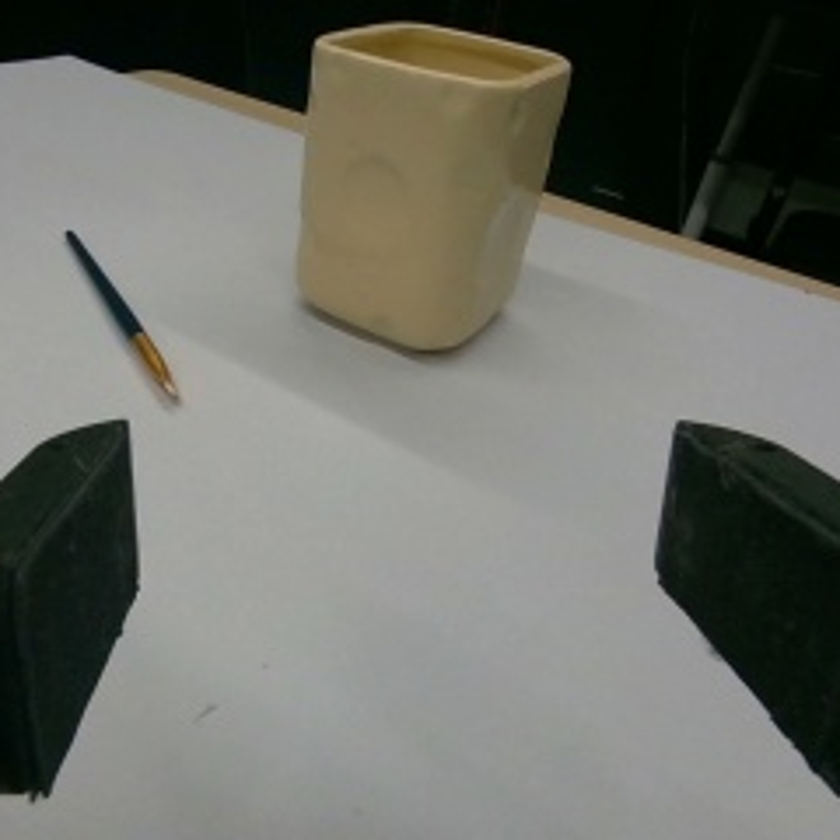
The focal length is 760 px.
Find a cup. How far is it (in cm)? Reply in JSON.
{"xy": [428, 176], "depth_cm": 26.7}
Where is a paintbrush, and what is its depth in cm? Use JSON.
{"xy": [120, 316], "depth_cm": 31.0}
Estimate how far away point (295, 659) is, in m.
0.19
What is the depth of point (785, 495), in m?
0.08
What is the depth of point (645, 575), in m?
0.23
